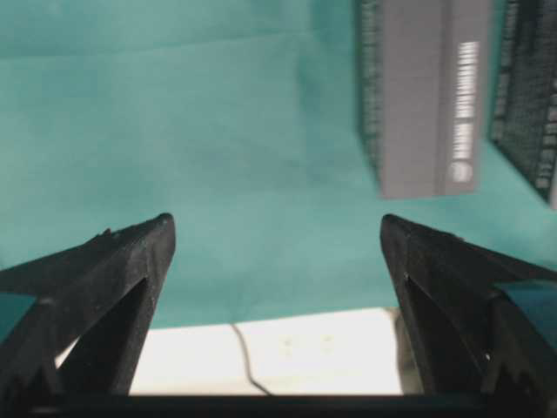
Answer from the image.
the box at pixel (x=426, y=97) z-depth: 10.7 inches
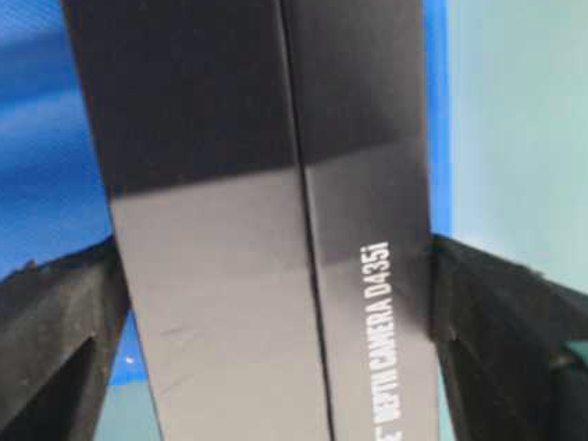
the box at pixel (x=256, y=245) z-depth: 5.8 inches
